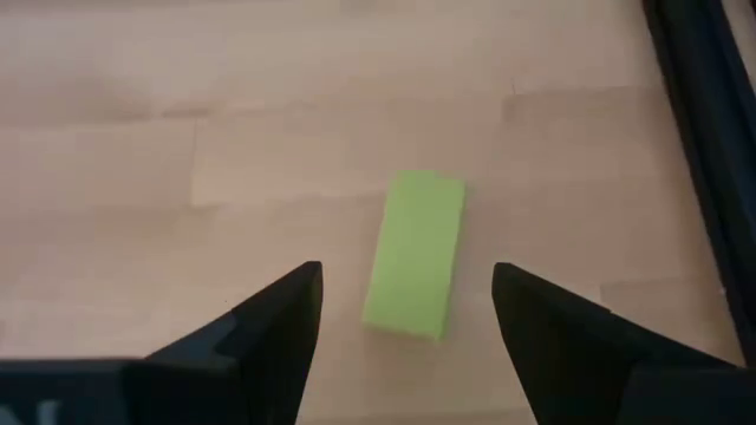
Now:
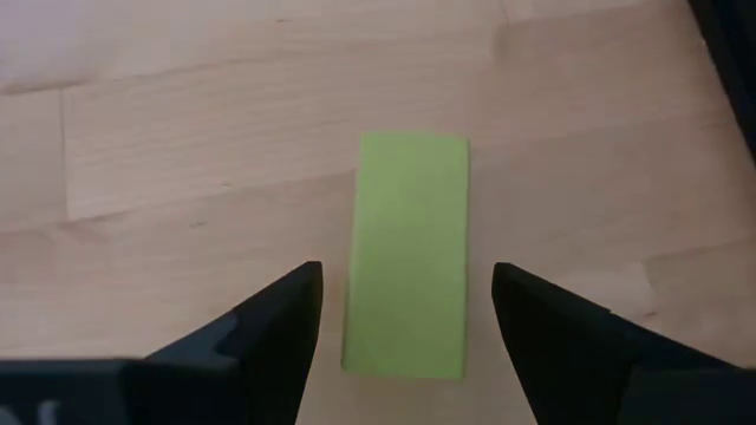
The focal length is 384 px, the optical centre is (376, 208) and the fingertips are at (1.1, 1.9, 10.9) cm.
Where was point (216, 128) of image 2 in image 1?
[296, 153]
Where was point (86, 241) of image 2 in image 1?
[201, 222]
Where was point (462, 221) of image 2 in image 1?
[451, 238]
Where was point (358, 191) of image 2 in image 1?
[386, 209]
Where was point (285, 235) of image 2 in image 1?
[333, 234]
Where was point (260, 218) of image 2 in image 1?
[318, 221]
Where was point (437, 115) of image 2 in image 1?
[452, 161]
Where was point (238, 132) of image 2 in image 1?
[311, 158]
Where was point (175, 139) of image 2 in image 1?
[267, 158]
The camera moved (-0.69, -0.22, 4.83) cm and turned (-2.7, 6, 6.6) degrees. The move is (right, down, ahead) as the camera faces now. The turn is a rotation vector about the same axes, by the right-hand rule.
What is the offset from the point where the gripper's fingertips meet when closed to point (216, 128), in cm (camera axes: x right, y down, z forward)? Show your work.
Match in image 1: (296, 153)
Lens distortion: small
With the camera's turn undone = (296, 153) rotated by (2.7, -6, -6.6) degrees = (245, 145)
Parallax in x = 245 − 216 = 29 px
Pixels from centre = 245 − 376 = -131 px
Depth = (focal length × move right − pixels from centre × move ahead) / parallax = (384 × (-0.69) − (-131) × 4.83) / 29 = (-264.96 − (-632.73)) / 29 = 367.77 / 29 = 12.7 cm
Right of the camera = (x − centre x) × depth / focal length = (216 − 376) × 12.7 / 384 = -5.3 cm
Down from the camera = (y − centre y) × depth / focal length = (128 − 208) × 12.7 / 384 = -2.6 cm
From the fingertips = (right, down, depth) − fingertips = (-5.3, -2.6, 12.7) − (1.1, 1.9, 10.9) = (-6.4, -4.5, 1.8) cm
Between the fingers? no
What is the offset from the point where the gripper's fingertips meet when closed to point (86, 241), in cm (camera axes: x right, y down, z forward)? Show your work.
Match in image 1: (201, 222)
Lens distortion: small
With the camera's turn undone = (201, 222) rotated by (2.7, -6, -6.6) degrees = (152, 228)
Parallax in x = 152 − 86 = 66 px
Pixels from centre = 152 − 376 = -224 px
Depth = (focal length × move right − pixels from centre × move ahead) / parallax = (384 × (-0.69) − (-224) × 4.83) / 66 = (-264.96 − (-1081.92)) / 66 = 816.96 / 66 = 12.4 cm
Right of the camera = (x − centre x) × depth / focal length = (86 − 376) × 12.4 / 384 = -9.4 cm
Down from the camera = (y − centre y) × depth / focal length = (241 − 208) × 12.4 / 384 = 1.1 cm
From the fingertips = (right, down, depth) − fingertips = (-9.4, 1.1, 12.4) − (1.1, 1.9, 10.9) = (-10.5, -0.8, 1.5) cm
Between the fingers? no
